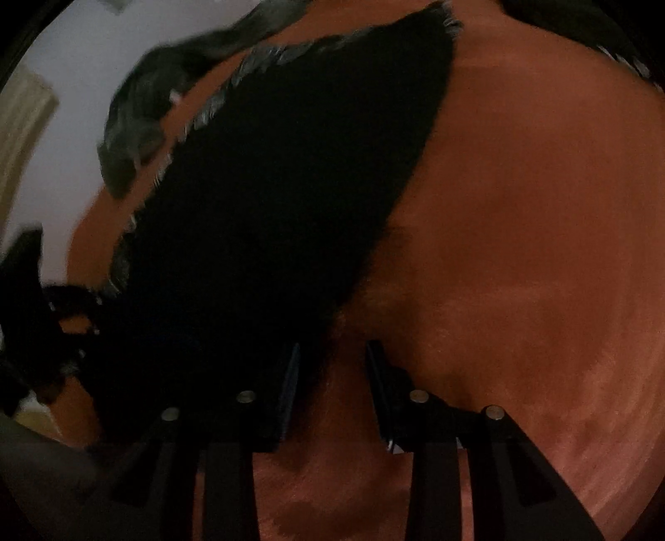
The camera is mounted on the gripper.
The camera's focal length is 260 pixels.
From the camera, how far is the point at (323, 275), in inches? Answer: Maybe 5.4 inches.
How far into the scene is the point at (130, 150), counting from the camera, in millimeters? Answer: Roughly 303 millimeters from the viewpoint.
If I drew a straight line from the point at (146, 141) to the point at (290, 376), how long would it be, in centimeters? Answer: Around 46.5 centimeters.
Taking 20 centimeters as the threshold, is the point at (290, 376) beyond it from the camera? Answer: No
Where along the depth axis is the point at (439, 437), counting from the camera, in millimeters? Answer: 61 millimeters from the camera.
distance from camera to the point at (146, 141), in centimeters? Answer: Somewhere near 31.1 centimeters.
